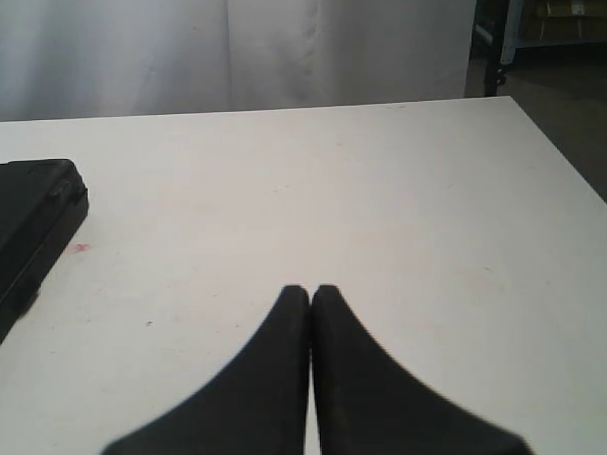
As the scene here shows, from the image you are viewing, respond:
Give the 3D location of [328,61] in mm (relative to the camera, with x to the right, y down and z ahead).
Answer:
(38, -250, 750)

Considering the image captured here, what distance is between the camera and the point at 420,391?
7.3cm

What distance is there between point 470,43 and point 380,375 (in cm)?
77.7

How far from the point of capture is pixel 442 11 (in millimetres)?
736

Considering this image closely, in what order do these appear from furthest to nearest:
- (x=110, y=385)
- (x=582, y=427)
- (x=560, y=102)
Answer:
(x=560, y=102), (x=110, y=385), (x=582, y=427)

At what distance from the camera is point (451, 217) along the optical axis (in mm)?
459

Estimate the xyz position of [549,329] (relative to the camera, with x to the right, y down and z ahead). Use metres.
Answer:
(0.169, 0.070, 0.351)

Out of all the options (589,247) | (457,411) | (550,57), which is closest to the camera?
(457,411)

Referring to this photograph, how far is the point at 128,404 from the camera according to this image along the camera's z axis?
0.318 m

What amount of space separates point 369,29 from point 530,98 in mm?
1897

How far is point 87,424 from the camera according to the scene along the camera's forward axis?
309mm

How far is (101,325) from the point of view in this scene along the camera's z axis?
37.3cm

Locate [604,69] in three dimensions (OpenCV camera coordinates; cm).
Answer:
(153.5, -80.7, 256.4)

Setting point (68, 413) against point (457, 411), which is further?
point (68, 413)

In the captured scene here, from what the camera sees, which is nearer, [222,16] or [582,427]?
[582,427]

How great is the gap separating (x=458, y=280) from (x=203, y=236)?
0.222 m

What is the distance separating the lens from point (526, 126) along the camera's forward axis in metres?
0.594

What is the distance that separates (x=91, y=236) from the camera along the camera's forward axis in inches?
18.11

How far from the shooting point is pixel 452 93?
81.0 cm

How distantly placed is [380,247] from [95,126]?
16.97 inches

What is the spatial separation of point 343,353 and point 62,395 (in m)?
0.302

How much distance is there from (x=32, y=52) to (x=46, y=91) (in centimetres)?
6.0

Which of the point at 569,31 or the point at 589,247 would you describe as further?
the point at 569,31
